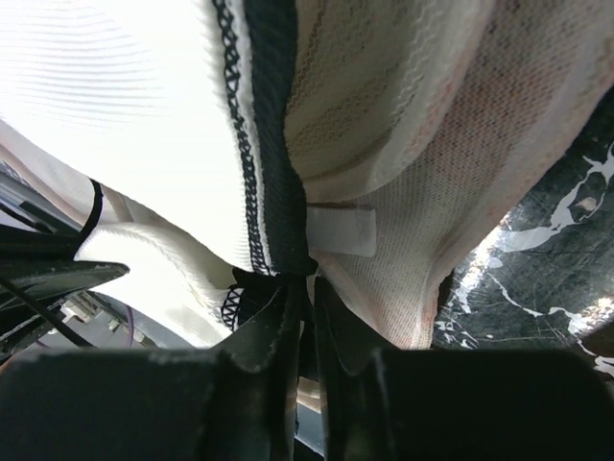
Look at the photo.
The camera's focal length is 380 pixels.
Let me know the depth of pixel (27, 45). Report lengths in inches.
3.6

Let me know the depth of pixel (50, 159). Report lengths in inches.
10.9

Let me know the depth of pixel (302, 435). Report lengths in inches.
26.2

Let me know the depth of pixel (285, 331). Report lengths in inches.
3.7

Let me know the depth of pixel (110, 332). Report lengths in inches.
40.9

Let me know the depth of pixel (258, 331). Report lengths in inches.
3.5

